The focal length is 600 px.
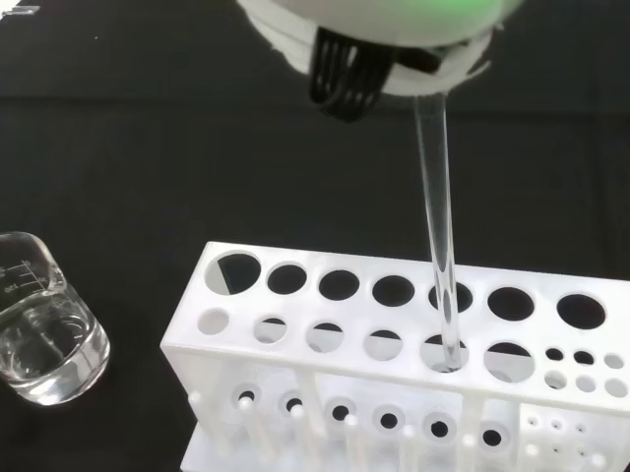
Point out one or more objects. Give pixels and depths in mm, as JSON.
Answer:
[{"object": "rack", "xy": [409, 317], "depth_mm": 299}]

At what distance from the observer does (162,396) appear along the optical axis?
1.259ft

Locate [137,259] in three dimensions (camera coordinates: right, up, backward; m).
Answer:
(-0.140, -0.017, -0.468)

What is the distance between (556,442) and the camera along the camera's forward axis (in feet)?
1.045

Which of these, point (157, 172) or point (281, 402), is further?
point (157, 172)

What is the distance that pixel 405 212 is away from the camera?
0.465 m

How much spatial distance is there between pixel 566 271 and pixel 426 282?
149 millimetres

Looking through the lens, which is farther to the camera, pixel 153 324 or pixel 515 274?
pixel 153 324

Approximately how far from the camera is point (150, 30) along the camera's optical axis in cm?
71.3

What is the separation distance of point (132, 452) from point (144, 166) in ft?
0.882

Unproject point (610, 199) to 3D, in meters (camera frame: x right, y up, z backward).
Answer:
(0.217, 0.028, -0.449)

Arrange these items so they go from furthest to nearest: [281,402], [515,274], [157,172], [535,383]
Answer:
[157,172] > [281,402] > [515,274] > [535,383]

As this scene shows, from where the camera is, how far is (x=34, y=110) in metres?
0.626

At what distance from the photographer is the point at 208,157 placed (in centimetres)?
54.1

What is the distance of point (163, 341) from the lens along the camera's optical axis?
1.004 feet

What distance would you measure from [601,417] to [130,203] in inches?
15.16

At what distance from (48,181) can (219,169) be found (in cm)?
15.6

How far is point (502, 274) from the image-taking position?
12.22 inches
